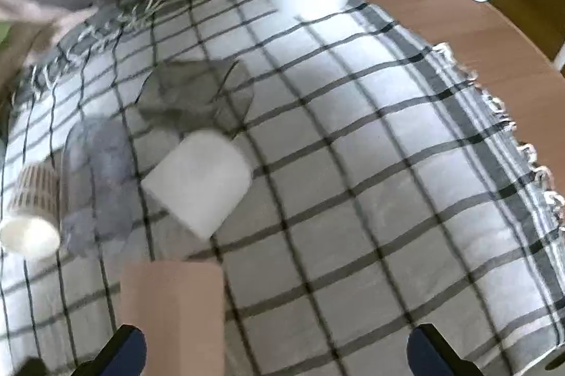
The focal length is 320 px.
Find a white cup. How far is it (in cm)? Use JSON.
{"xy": [198, 185], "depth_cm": 20.9}
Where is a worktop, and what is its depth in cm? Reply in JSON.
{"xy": [531, 85], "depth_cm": 24.9}
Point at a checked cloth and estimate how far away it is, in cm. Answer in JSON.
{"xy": [350, 242], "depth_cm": 23.6}
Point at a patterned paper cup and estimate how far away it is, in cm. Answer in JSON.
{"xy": [29, 211], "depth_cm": 23.8}
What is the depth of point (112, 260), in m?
0.270
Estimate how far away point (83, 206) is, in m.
0.220
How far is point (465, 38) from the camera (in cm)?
28.2
